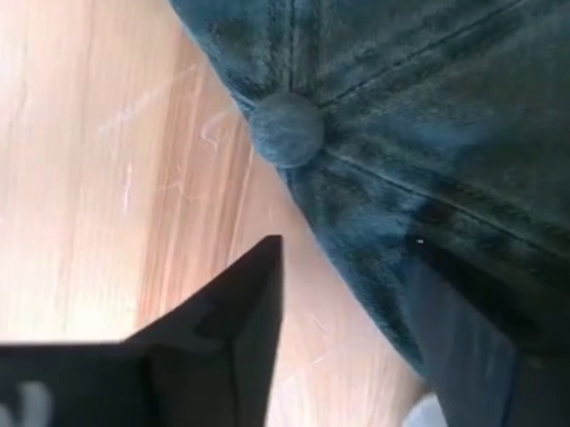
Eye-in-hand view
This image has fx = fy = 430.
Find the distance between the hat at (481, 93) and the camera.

9.9 cm

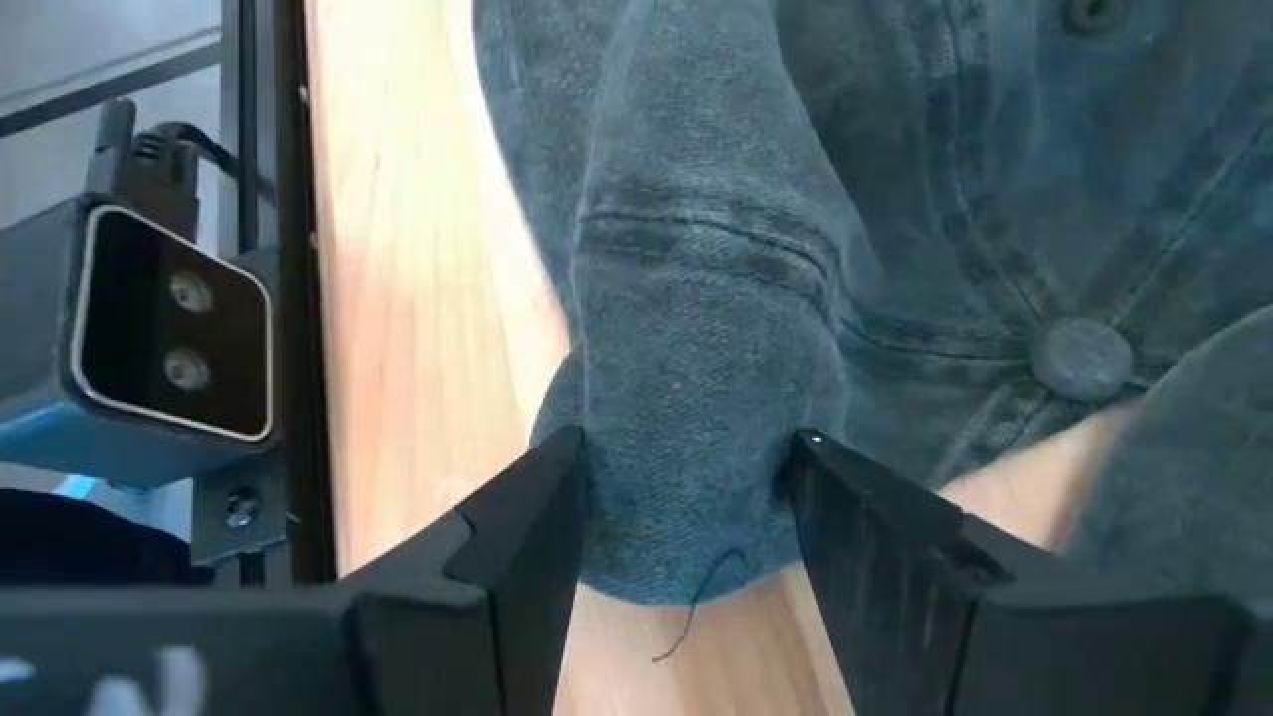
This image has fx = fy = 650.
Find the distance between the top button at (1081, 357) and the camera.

13.1 cm

